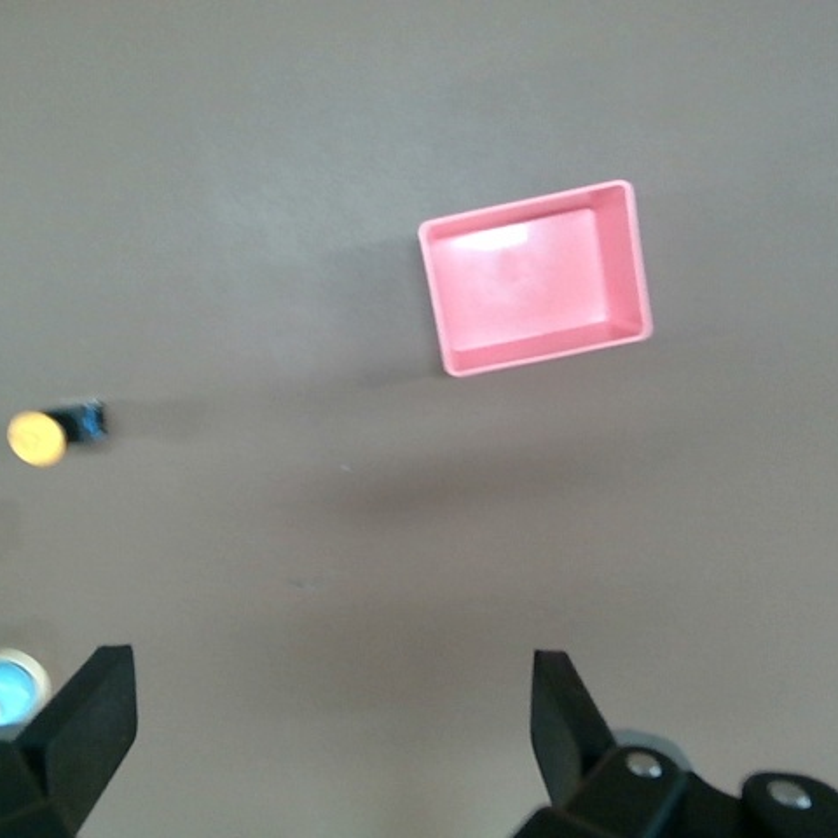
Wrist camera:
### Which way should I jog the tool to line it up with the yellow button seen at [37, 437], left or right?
left

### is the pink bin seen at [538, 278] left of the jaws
no

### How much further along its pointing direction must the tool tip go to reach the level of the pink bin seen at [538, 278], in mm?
around 381 millimetres

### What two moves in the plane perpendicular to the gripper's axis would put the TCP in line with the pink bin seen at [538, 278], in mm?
135 millimetres right, 129 millimetres up

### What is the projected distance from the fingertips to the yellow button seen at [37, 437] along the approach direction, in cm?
around 33.1 centimetres

